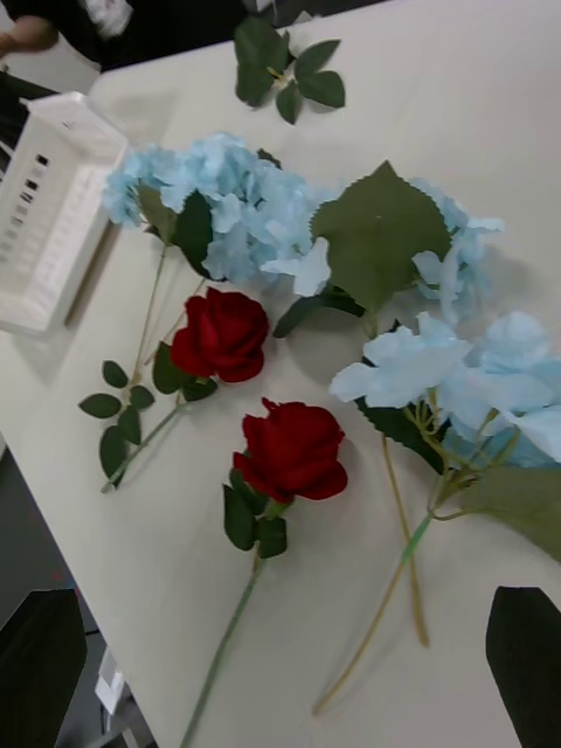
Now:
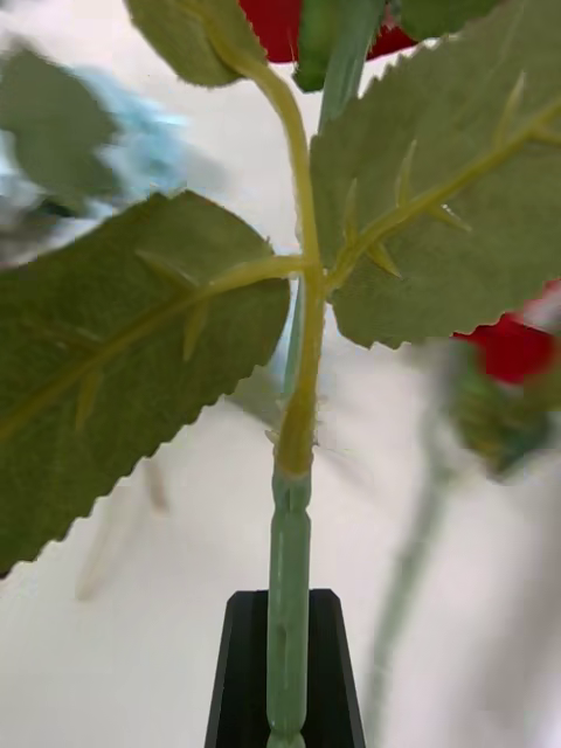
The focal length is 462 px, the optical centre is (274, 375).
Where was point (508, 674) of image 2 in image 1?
out of view
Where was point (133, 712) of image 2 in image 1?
out of view
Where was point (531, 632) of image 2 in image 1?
out of view
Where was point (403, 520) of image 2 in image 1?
out of view
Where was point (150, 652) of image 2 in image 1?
out of view
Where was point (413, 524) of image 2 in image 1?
out of view
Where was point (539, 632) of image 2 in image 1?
out of view
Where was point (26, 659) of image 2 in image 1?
out of view
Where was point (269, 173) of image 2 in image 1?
out of view
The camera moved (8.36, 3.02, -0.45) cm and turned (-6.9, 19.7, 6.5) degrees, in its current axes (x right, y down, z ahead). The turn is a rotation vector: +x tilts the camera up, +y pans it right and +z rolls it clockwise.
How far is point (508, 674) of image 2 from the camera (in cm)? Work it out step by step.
Same point in image 1: out of view, so can't triangulate
Estimated depth ~ 23.5 cm
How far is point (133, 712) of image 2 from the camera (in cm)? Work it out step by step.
Same point in image 1: out of view, so can't triangulate
Estimated depth ~ 31.7 cm
